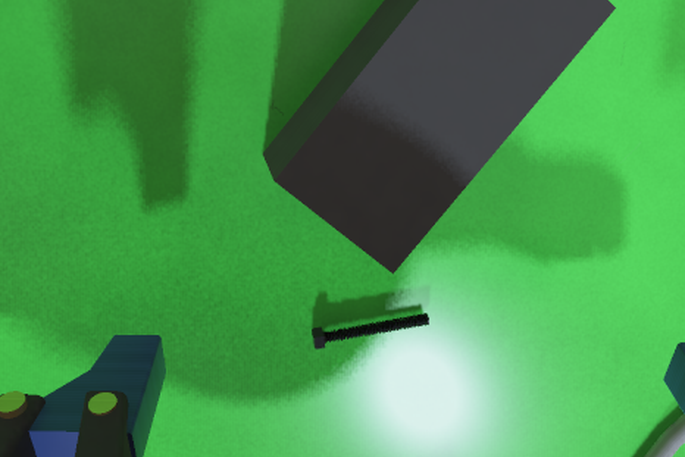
Prompt: How far must the end effector travel sideways and vertically to aim directly at pixel (265, 229)?
Response: left: 0.031 meters; up: 0.013 meters

Prompt: How far must the end effector travel sideways and vertically to aim directly at pixel (228, 16)?
Response: left: 0.038 meters; up: 0.055 meters

Prompt: How far must the end effector travel sideways and vertically to aim directly at pixel (637, 30)?
Response: right: 0.051 meters; up: 0.050 meters

Prompt: Is the fingertip distance to the bolt shorter than 0.05 meters?
Response: yep

Prompt: How far into the scene is the block, counting from the camera?
Response: 0.105 meters

